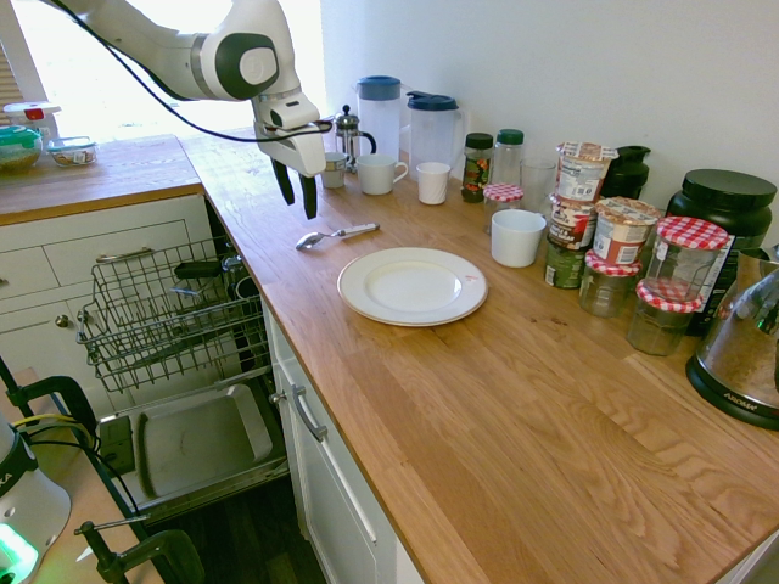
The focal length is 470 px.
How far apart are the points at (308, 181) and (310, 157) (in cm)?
6.6
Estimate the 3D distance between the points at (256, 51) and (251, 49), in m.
0.009
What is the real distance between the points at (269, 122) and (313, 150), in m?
0.084
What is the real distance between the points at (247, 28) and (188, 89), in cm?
12.3
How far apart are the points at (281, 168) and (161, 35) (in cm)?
28.0
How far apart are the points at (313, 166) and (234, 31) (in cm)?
21.3
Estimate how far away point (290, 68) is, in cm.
73.5
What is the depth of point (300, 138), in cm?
73.5
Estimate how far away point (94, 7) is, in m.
0.497
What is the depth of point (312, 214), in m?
0.860
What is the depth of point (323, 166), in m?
0.771
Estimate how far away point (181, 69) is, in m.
0.663
